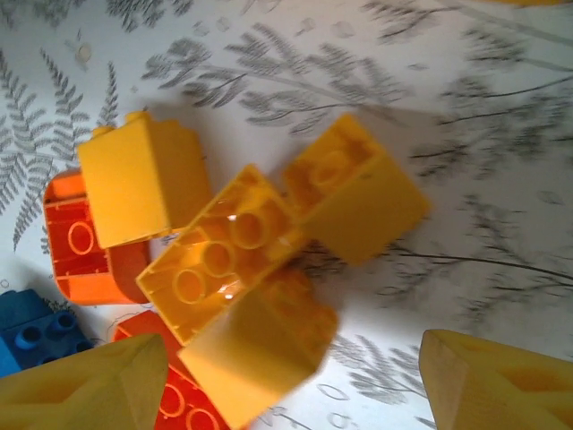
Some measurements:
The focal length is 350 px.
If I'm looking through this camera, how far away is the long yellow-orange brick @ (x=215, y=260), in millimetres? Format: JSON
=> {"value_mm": 122}
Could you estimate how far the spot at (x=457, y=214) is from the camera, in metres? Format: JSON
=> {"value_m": 0.115}
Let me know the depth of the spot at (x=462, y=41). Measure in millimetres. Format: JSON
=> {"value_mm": 111}
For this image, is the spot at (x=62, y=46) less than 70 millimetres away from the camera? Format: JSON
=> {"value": false}
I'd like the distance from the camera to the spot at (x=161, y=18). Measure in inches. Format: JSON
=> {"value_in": 5.7}
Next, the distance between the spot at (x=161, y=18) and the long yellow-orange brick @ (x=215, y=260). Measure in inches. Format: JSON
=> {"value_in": 4.1}
